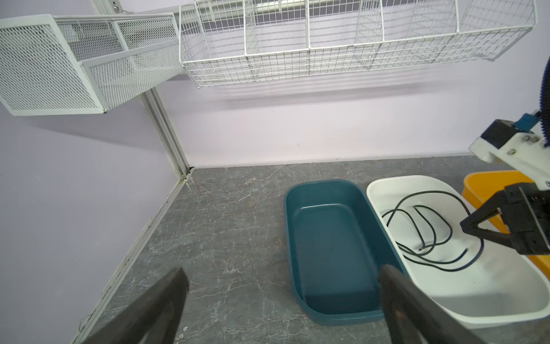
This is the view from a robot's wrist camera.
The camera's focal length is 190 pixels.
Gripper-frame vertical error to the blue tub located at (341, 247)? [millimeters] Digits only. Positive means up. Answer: -205
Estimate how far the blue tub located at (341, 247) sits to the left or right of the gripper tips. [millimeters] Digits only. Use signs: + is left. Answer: -123
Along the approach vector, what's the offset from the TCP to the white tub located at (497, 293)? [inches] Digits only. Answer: 4.5
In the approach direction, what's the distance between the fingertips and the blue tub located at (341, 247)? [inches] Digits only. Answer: 8.2
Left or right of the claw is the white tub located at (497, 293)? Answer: right
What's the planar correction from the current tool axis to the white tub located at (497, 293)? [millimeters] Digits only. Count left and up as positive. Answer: (-330, -197)
